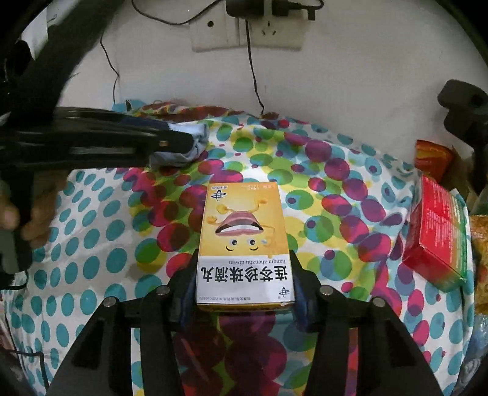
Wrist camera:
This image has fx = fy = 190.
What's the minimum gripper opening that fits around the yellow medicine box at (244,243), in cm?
It measures about 4.9cm.

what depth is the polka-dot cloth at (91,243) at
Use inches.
Looks like 5.6in.

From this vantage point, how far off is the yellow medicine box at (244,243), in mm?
It's 102mm away.

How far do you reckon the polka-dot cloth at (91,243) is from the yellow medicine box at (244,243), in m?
Straight line: 0.161m.

